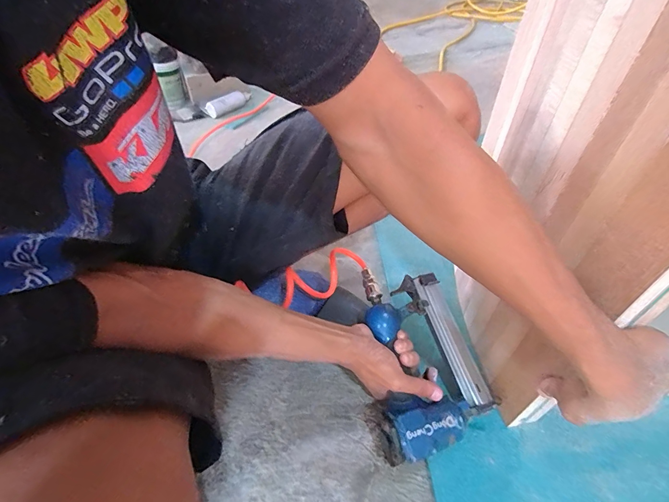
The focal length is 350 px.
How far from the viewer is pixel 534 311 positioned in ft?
0.821

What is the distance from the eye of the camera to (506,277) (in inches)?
9.71

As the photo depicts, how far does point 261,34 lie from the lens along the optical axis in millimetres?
191

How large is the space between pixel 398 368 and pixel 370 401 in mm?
103

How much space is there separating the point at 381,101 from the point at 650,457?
1.852 feet

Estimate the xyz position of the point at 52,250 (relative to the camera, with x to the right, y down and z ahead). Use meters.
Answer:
(-0.204, -0.001, 0.252)

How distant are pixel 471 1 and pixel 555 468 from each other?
2.676m

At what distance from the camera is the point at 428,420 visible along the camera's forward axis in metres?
0.421

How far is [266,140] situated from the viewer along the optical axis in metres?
0.425

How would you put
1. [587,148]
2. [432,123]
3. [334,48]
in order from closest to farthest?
1. [334,48]
2. [432,123]
3. [587,148]

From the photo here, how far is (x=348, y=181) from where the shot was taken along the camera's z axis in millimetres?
402

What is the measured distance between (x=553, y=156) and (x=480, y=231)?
0.185m

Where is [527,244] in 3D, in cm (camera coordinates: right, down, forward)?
(13.1, -0.4, 23.6)

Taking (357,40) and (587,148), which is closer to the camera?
(357,40)

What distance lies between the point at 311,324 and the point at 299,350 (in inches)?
1.32

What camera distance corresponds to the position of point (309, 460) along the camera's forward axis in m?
0.454

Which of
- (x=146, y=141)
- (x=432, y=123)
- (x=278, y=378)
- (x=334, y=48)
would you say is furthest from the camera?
(x=278, y=378)

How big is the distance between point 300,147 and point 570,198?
10.88 inches

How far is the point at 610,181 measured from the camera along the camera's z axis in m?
0.280

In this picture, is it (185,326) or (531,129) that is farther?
(531,129)

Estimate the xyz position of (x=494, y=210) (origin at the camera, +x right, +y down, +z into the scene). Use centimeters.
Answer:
(10.5, -2.7, 22.8)

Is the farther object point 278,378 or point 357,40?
point 278,378

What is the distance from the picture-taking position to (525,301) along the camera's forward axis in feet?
0.818
